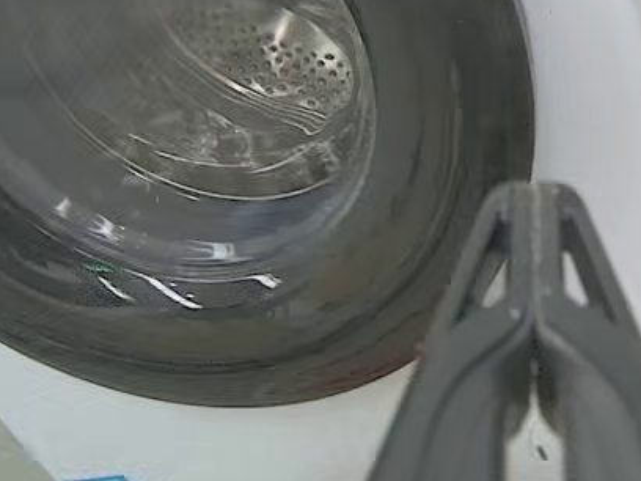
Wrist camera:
Prompt: the depth at point (404, 151)? Measure in meters.
Response: 0.469

Prompt: What's the camera's distance to point (423, 220)? Measure in meters.
Response: 0.482

Prompt: How far is point (27, 137) from me, looking through this camera? Measure in meters.
Response: 0.625

